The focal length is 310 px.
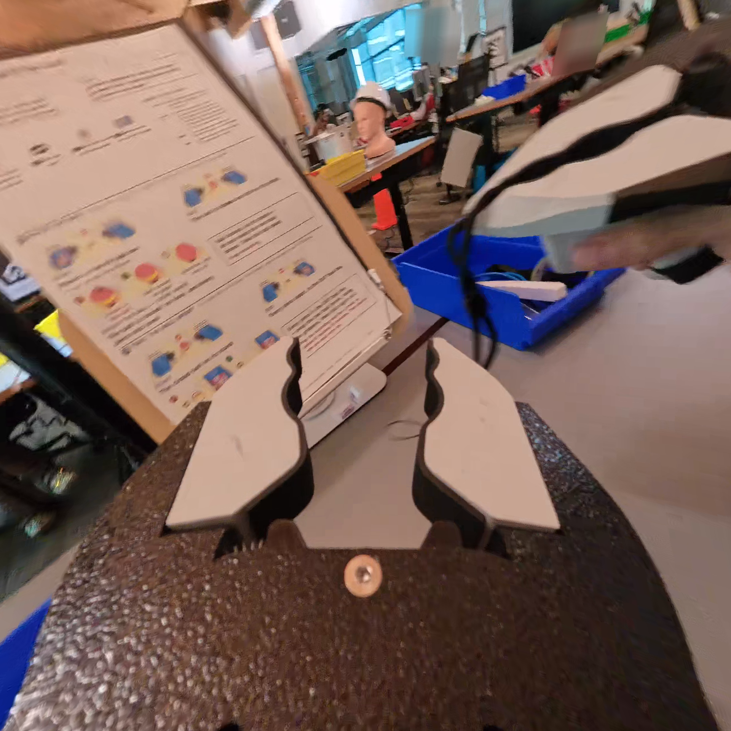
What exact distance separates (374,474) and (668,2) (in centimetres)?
476.5

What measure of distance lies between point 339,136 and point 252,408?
2431mm

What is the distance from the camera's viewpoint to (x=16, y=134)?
284 millimetres

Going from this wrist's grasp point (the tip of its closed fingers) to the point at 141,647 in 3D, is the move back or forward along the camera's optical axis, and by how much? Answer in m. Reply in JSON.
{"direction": "back", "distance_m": 0.101}

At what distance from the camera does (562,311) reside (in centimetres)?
41.1

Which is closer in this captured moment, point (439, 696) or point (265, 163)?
point (439, 696)

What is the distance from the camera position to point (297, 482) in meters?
0.070

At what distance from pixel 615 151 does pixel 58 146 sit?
1.471 ft

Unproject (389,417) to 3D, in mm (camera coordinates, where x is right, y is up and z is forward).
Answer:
(34, -73, 431)

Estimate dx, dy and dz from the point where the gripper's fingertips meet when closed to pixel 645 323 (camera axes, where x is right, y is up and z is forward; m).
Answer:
(0.370, 0.045, 0.261)

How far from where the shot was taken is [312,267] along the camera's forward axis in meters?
0.377

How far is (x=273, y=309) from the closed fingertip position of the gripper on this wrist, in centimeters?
23.9

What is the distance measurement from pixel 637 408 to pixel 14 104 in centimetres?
68.3

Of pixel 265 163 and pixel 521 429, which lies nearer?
pixel 521 429

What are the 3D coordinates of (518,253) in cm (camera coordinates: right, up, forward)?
(28.9, 21.2, 58.1)

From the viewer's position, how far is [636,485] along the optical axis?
0.898 ft

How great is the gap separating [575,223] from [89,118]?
449mm

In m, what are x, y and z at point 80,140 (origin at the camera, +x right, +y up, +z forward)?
(-0.281, 0.222, 0.302)

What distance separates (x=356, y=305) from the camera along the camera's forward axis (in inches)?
15.57

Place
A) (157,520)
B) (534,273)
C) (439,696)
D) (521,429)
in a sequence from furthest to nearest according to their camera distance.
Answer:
(534,273) → (521,429) → (157,520) → (439,696)

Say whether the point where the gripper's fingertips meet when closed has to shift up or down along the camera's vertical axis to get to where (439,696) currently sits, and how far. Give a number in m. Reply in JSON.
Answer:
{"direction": "down", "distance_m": 0.052}

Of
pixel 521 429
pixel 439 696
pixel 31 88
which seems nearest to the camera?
pixel 439 696

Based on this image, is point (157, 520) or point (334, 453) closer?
point (157, 520)

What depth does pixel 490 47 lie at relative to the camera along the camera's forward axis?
10.747 ft

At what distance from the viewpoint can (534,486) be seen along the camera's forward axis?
0.220 feet

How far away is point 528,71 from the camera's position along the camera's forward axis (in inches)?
109.63

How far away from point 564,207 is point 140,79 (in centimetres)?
45.9
